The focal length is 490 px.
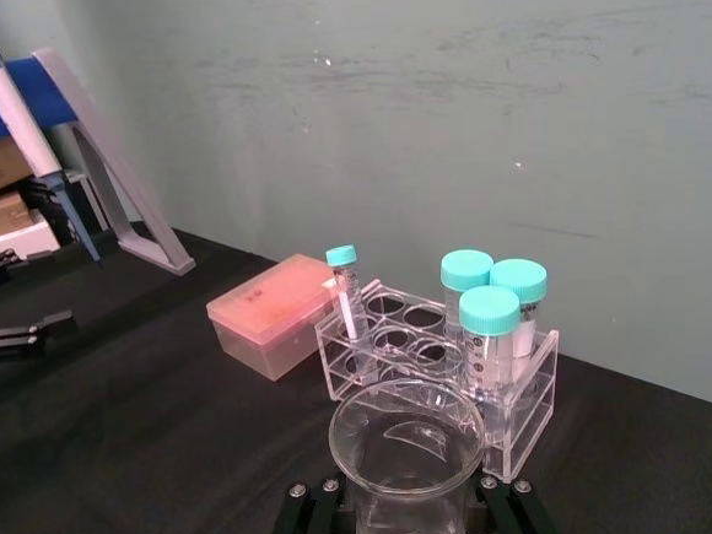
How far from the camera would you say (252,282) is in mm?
470

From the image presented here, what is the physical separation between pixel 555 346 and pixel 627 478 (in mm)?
92

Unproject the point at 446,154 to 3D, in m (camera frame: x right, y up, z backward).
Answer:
(0.132, 0.165, -0.705)

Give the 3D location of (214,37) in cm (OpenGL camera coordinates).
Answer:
(-26.7, 43.3, -91.9)

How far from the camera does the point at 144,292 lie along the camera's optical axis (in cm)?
59.2

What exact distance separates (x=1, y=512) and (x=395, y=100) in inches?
25.37

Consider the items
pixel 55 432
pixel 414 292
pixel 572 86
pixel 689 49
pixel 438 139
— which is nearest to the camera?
pixel 55 432

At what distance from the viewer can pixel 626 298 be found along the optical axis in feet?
2.053

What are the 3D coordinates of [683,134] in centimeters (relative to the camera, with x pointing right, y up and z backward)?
(34.9, 14.2, -50.4)

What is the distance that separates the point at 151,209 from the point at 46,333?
25.9 centimetres

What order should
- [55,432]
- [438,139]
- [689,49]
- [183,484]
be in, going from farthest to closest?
[438,139] → [689,49] → [55,432] → [183,484]

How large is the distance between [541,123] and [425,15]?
20.9 centimetres

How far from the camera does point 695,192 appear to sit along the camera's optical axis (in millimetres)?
520

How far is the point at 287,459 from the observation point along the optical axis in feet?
1.146

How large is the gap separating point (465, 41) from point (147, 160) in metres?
1.003

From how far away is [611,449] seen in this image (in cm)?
31.5

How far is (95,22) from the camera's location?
1.169m

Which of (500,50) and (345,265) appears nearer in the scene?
(345,265)

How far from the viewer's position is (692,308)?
0.576 meters

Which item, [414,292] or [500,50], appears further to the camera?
[414,292]

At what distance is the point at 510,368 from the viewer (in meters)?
0.287

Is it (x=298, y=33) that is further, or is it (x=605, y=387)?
(x=298, y=33)

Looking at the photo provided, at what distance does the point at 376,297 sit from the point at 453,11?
420mm
